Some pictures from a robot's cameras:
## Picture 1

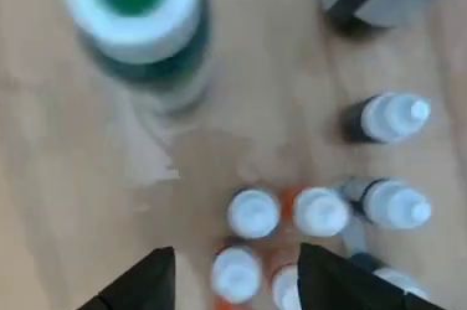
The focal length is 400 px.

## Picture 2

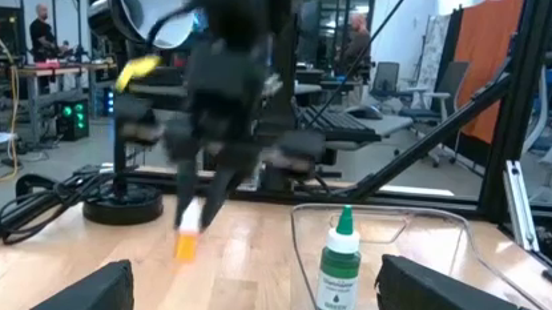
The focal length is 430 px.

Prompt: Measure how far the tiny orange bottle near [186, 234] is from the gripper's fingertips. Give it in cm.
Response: 24.3

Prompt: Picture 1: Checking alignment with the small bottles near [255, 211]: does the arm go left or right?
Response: right

